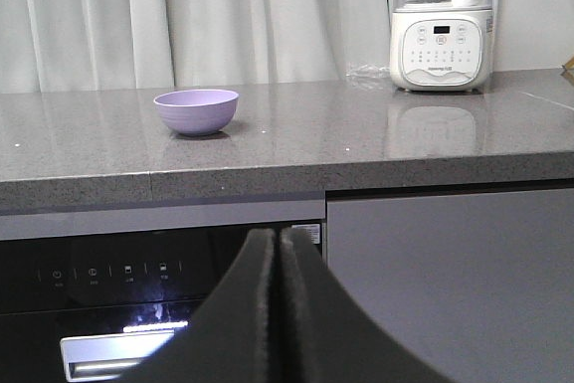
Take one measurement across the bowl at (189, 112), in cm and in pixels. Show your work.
Physical size ≈ 11.6 cm
Edges: (158, 112), (235, 112)
Size in pixels = 235 − 158 = 77 px
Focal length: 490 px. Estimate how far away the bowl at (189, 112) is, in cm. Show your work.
Distance = focal length × physical size ÷ size in pixels = 490 × 11.6 ÷ 77 = 73.8 cm
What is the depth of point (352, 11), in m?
1.226
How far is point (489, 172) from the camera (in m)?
0.647
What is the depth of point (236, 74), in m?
1.230
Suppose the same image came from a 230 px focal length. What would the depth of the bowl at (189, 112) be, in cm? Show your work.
Distance = focal length × physical size ÷ size in pixels = 230 × 11.6 ÷ 77 = 34.6 cm
